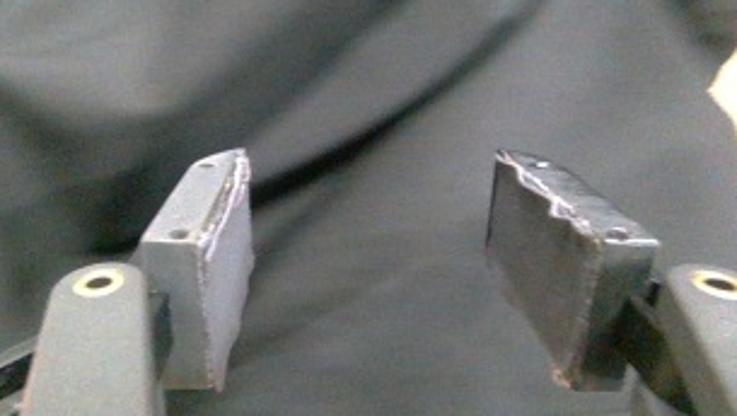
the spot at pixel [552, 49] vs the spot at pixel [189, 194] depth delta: 15.9cm
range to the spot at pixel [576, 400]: 19.5cm
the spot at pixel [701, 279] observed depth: 7.4cm
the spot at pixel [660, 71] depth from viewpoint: 26.4cm
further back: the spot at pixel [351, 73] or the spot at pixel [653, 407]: the spot at pixel [351, 73]
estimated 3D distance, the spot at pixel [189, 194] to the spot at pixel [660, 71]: 25.3cm
